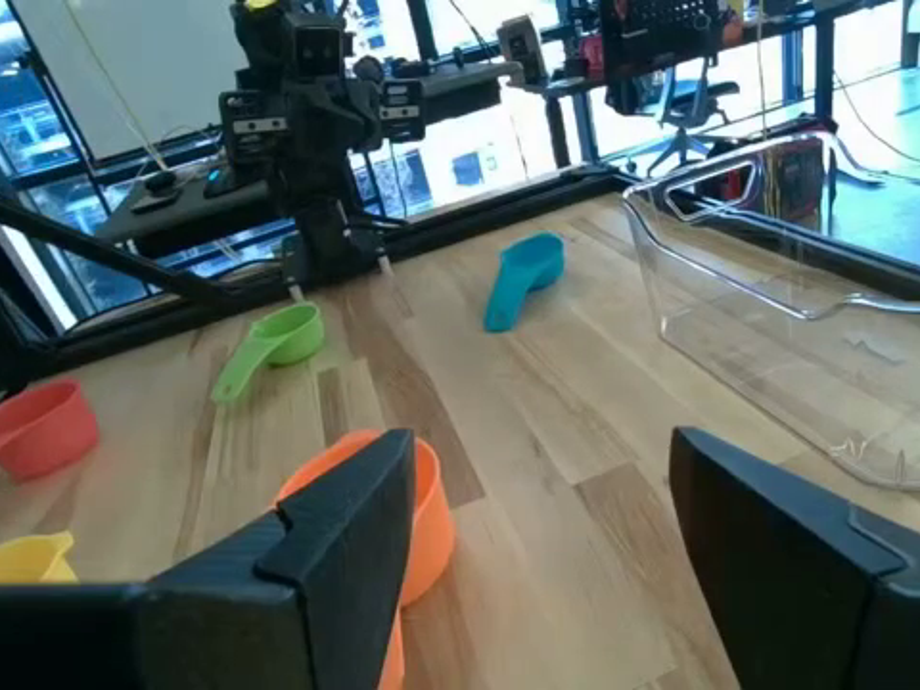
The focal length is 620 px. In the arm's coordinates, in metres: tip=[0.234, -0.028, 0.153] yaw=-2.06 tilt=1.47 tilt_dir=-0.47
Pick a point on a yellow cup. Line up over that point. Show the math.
Yellow cup: at (25, 562)
Where the gripper would land: below the picture
Offset right in the picture: about -0.308 m
Offset up in the picture: about 0.164 m
Picture right, in the arm's axes = (cos(yaw), sin(yaw)) = (cos(-2.06), sin(-2.06)) = (-0.470, -0.883)
Picture up, in the arm's axes = (-sin(yaw), cos(yaw)) = (0.883, -0.470)
Move = offset right * picture right + offset up * picture up = -0.308 * (-0.470, -0.883) + 0.164 * (0.883, -0.470) = (0.290, 0.195) m
Target = tip + move = (0.234, -0.028) + (0.290, 0.195) = (0.524, 0.167) m
Distance to move = sqrt(0.290^2 + 0.195^2) = 0.349 m
Lined up before moving (within 0.02 m)? 0.349 >= 0.02, so no
